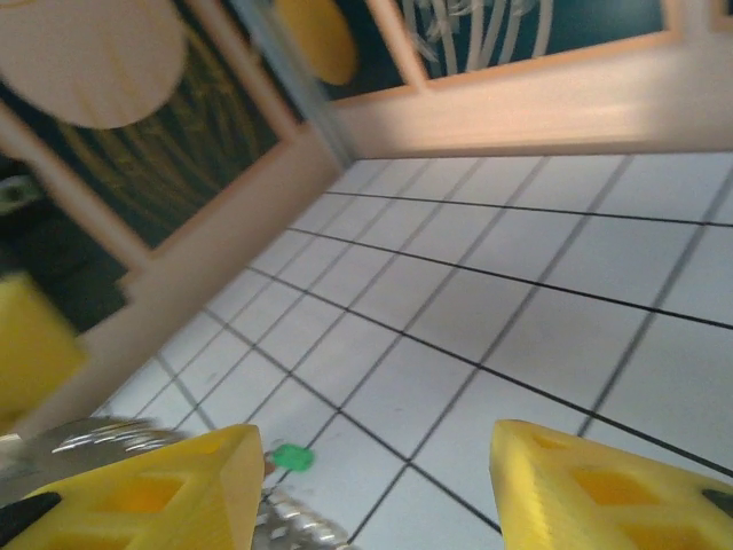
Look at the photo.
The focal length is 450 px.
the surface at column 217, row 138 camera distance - 0.77m.
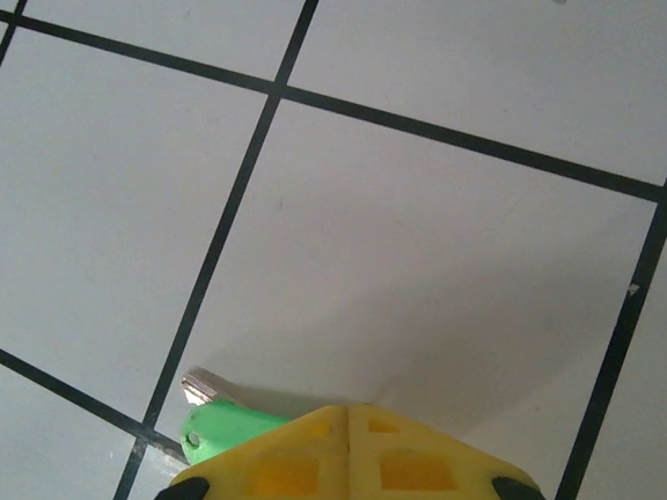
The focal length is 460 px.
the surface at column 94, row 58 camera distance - 0.14m.
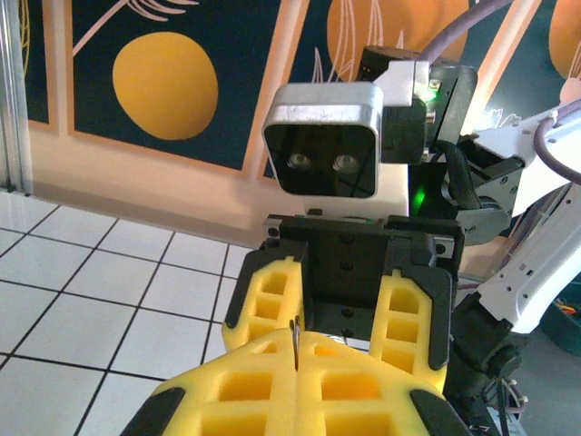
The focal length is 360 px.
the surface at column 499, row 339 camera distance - 0.42m.
